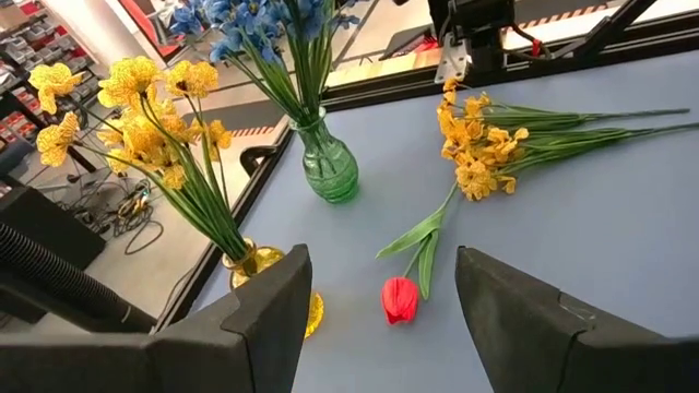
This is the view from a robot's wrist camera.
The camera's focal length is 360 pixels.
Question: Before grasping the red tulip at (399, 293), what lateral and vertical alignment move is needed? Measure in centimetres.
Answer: Right by 3.4 centimetres / down by 14.6 centimetres.

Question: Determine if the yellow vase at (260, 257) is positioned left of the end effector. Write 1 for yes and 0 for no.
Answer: 1

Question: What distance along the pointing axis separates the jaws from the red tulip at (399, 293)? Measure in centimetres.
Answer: About 19.4 centimetres.

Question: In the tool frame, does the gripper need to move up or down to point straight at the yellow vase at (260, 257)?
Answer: Down.

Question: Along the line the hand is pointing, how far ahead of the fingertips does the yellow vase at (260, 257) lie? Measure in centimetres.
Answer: About 19.6 centimetres.

